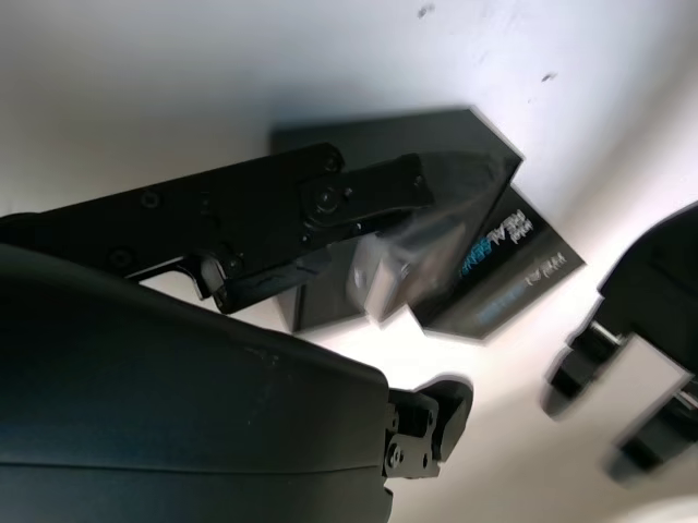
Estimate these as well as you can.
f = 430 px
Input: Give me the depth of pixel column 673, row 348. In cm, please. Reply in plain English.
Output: About 21.7cm.
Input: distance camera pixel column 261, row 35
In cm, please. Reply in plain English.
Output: It's roughly 12.6cm from the lens.
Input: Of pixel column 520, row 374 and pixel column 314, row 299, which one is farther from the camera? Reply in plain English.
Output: I'd go with pixel column 520, row 374.
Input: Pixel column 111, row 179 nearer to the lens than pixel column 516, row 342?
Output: Yes
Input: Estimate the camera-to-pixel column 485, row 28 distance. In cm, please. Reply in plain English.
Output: Estimated at 15.9cm.
